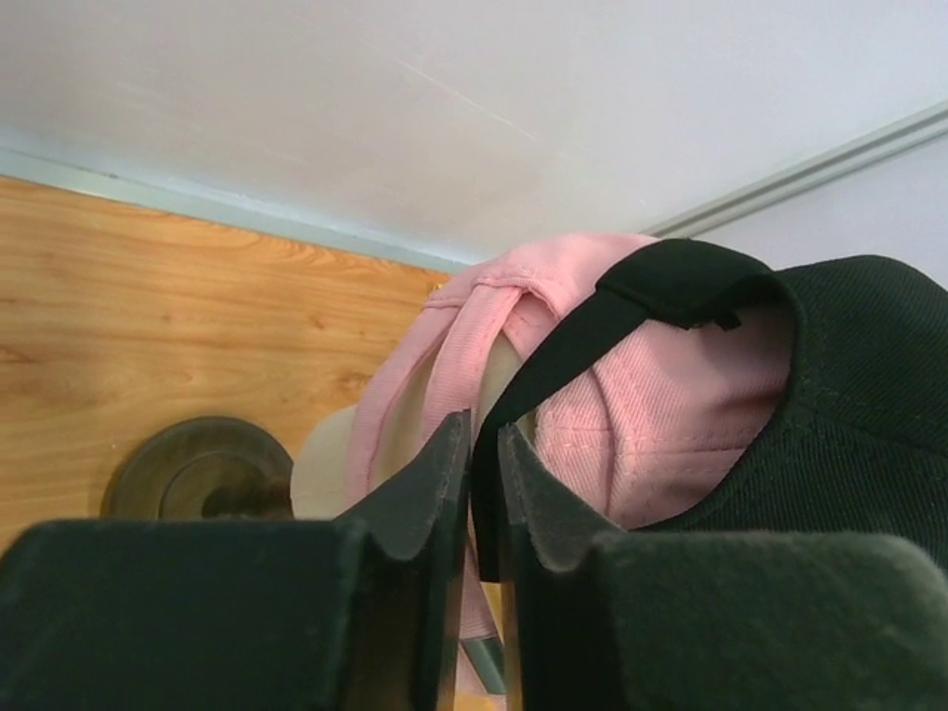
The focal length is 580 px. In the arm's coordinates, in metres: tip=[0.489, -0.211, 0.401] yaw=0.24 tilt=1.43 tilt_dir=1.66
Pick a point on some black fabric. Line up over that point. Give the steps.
Black fabric: at (850, 452)
Going straight down, the gripper lands at: (480, 432)
Error right in the image ≈ 0.034 m
Error up in the image ≈ -0.012 m
Image right, in the arm's axes = (cos(yaw), sin(yaw)) = (cos(0.24), sin(0.24)) = (0.971, 0.238)
Image up, in the arm's axes = (-sin(yaw), cos(yaw)) = (-0.238, 0.971)
Move = error right × image right + error up × image up = 0.034 × (0.971, 0.238) + (-0.012) × (-0.238, 0.971) = (0.036, -0.004) m
Target = tip + move = (0.489, -0.211) + (0.036, -0.004) = (0.525, -0.215) m
Distance to move = √(0.036² + (-0.004)²) = 0.036 m
Lined up before the move (within 0.02 m)? 0.036 ≥ 0.02, so no
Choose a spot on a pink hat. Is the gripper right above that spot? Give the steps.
Pink hat: at (649, 428)
Going straight down, the gripper lands at: (480, 432)
Error right in the image ≈ 0.019 m
Error up in the image ≈ -0.003 m
Image right, in the arm's axes = (cos(yaw), sin(yaw)) = (cos(0.24), sin(0.24)) = (0.971, 0.238)
Image up, in the arm's axes = (-sin(yaw), cos(yaw)) = (-0.238, 0.971)
Move = error right × image right + error up × image up = 0.019 × (0.971, 0.238) + (-0.003) × (-0.238, 0.971) = (0.019, 0.002) m
Target = tip + move = (0.489, -0.211) + (0.019, 0.002) = (0.508, -0.209) m
Distance to move = √(0.019² + 0.002²) = 0.019 m
Lined up (within 0.02 m)? 0.019 < 0.02, so yes
